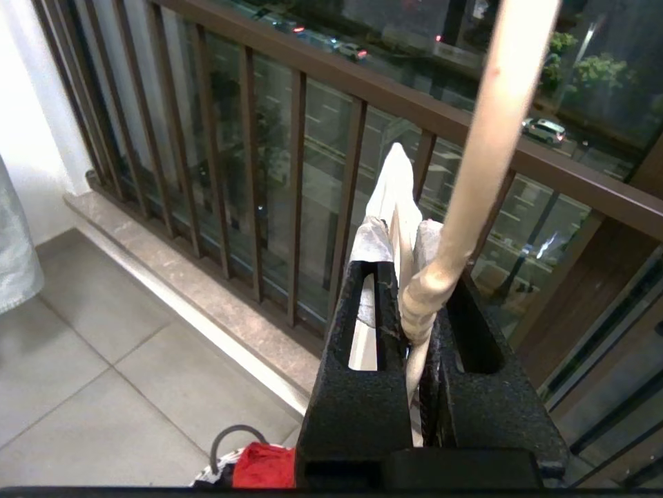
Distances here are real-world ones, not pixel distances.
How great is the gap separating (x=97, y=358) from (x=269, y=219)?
0.81 meters

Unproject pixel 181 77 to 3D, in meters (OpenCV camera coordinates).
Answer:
(-0.352, -0.406, 1.091)

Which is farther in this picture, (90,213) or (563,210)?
(90,213)

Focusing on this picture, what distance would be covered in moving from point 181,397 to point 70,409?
0.31 m

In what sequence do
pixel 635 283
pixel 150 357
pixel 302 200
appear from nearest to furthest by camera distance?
pixel 635 283 < pixel 302 200 < pixel 150 357

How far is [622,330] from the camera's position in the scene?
67.3 centimetres

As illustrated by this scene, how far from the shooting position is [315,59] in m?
0.75

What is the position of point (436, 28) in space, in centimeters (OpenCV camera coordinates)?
(15.9, -33.3, 66.5)

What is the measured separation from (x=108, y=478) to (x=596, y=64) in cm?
143.1

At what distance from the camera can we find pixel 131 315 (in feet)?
5.36

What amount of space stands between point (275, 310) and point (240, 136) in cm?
55.2

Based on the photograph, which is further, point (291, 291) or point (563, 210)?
point (291, 291)

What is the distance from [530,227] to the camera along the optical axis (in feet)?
2.26

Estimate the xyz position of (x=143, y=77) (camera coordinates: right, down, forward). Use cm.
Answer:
(-48.9, -44.7, 120.9)

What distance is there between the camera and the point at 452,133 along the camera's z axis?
25.55 inches

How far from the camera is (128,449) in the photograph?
1.29 m

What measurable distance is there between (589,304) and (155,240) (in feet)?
4.77

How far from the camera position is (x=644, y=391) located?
0.70m

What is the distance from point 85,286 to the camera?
171.7cm

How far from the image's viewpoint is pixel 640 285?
616 millimetres

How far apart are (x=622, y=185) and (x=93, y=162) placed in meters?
1.74

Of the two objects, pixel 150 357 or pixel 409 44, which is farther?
pixel 150 357

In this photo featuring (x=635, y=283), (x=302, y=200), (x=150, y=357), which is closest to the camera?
(x=635, y=283)
